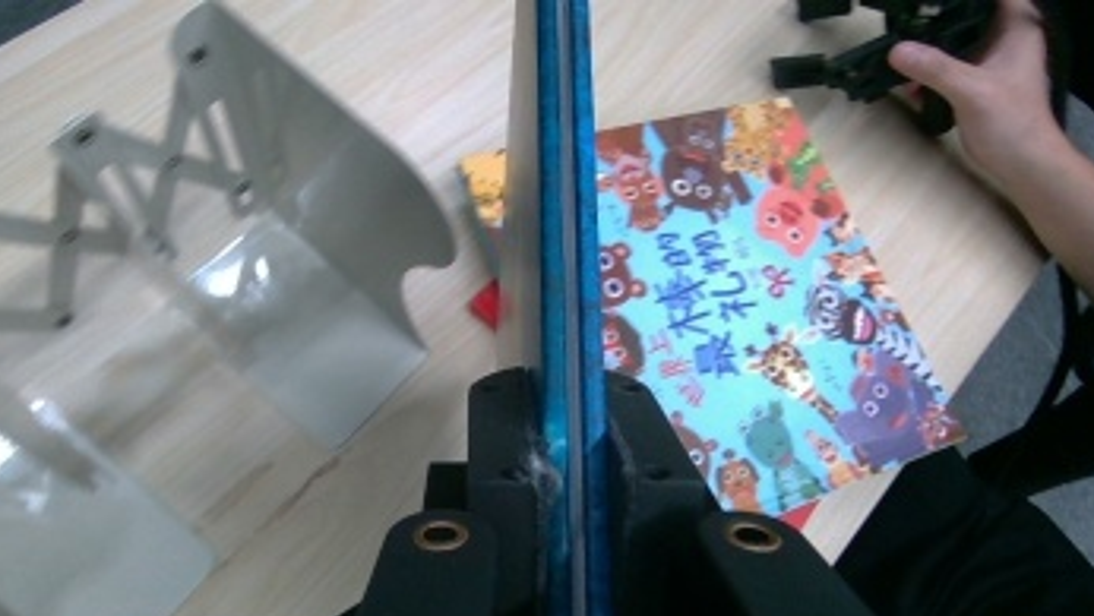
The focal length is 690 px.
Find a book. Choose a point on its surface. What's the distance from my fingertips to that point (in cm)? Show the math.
Where the fingertips would meet: pixel (551, 424), depth ≈ 11.4 cm
Book: pixel (760, 333), depth ≈ 43.0 cm
Ahead = object depth - fingertip depth = 43.0 - 11.4 = 31.6 cm
Right of the fingertips ≈ 15.8 cm
Down from the fingertips ≈ -3.6 cm
Total distance = √(ahead² + right² + down²) = √(31.6² + 15.8² + (-3.6)²) = 35.5 cm
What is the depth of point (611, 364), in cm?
40.3
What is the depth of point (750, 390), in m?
0.416
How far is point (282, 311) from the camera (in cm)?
41.2
